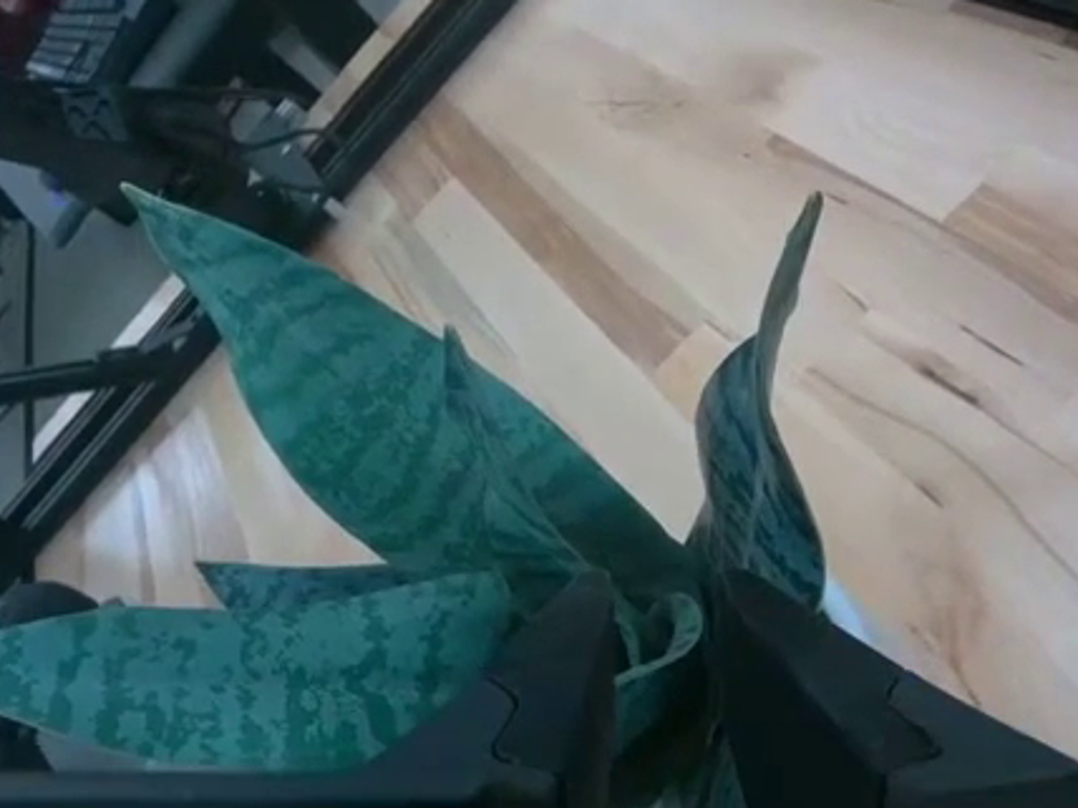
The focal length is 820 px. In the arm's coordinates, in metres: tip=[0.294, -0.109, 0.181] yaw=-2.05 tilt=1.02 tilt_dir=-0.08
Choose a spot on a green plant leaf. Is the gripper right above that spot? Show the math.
Green plant leaf: pixel (333, 361)
Where the gripper would land: (965, 793)
Offset right in the picture ≈ -0.067 m
Offset up in the picture ≈ 0.061 m
Picture right, in the arm's axes = (cos(yaw), sin(yaw)) = (cos(-2.05), sin(-2.05)) = (-0.461, -0.887)
Picture up, in the arm's axes = (-sin(yaw), cos(yaw)) = (0.887, -0.461)
Move = offset right · picture right + offset up · picture up = -0.067 · (-0.461, -0.887) + 0.061 · (0.887, -0.461) = (0.085, 0.031) m
Target = tip + move = (0.294, -0.109) + (0.085, 0.031) = (0.379, -0.078) m
Length of the move = √(0.085² + 0.031²) = 0.090 m
Lined up (within 0.02 m)? 0.090 ≥ 0.02, so no
